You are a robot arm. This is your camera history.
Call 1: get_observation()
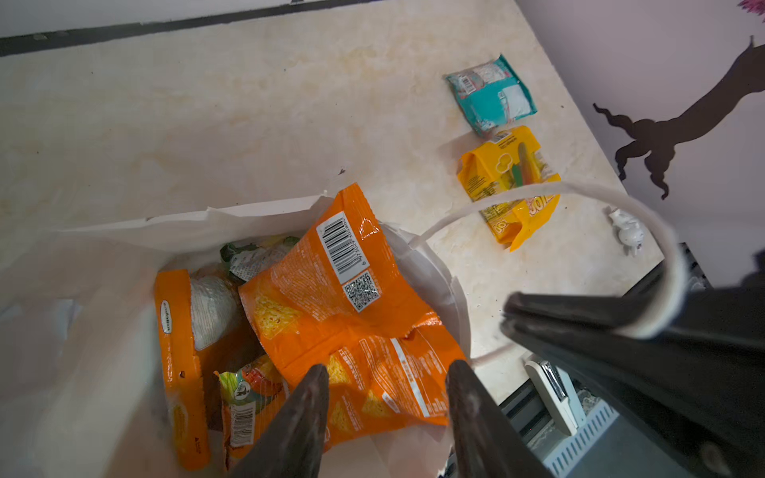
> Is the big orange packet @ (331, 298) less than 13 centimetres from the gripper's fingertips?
yes
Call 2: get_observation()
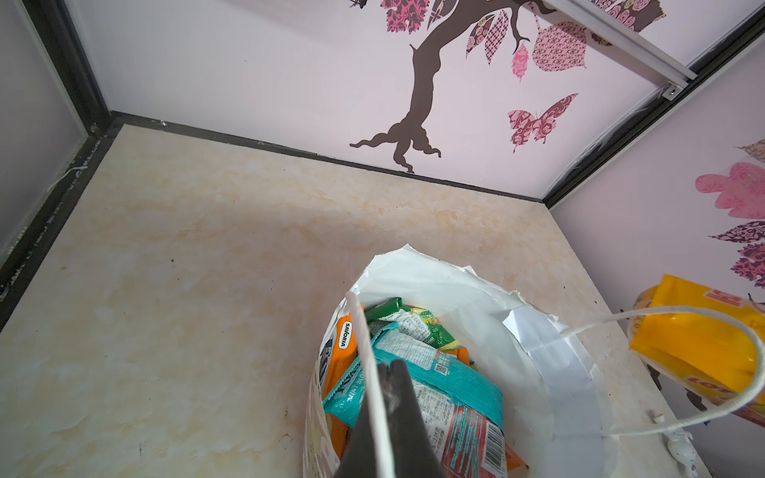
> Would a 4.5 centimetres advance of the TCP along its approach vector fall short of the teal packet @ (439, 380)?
yes
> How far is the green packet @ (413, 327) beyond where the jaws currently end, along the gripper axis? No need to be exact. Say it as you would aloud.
sixteen centimetres
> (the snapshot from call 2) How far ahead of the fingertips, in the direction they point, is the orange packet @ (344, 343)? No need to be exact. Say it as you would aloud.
ten centimetres
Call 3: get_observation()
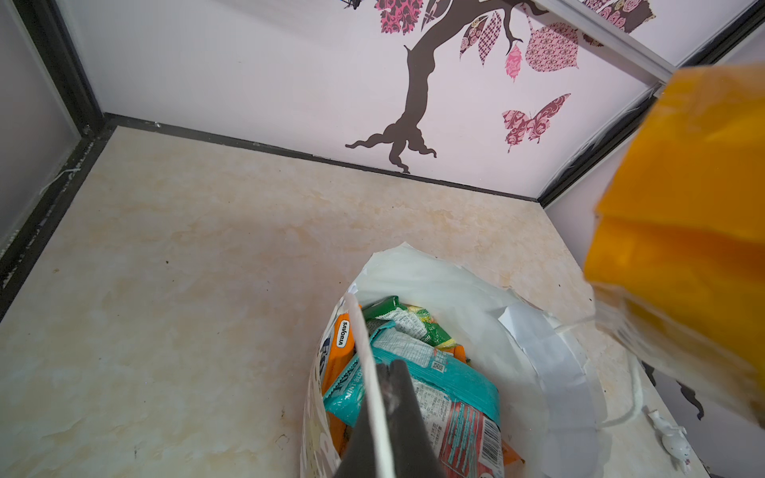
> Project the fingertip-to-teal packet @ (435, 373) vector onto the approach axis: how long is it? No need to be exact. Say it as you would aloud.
nine centimetres
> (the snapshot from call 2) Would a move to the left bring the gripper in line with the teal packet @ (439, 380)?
no
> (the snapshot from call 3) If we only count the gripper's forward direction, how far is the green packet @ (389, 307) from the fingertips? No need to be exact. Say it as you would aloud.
fifteen centimetres
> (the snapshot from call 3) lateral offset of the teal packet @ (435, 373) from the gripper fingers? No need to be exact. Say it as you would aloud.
right four centimetres
